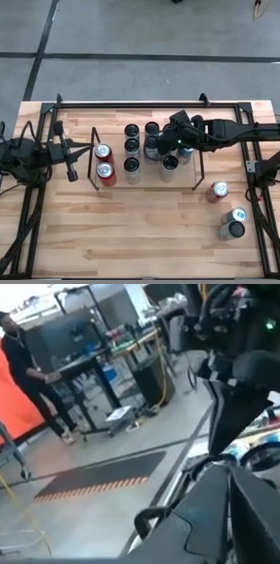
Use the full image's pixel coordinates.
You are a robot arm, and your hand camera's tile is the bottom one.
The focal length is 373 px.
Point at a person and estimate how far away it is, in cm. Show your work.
Location: (25, 356)
Opposite edges: (3, 335), (76, 429)
Size in pixels = sqrt((76 - 3)^2 + (429 - 335)^2) = 119 px
Actual size: about 141.4 cm
Depth = focal length * actual size / size in pixels = 373 * 141.4 / 119 = 443.2 cm
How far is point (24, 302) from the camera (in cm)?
493.8
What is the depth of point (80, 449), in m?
4.42
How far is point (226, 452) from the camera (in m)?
0.42
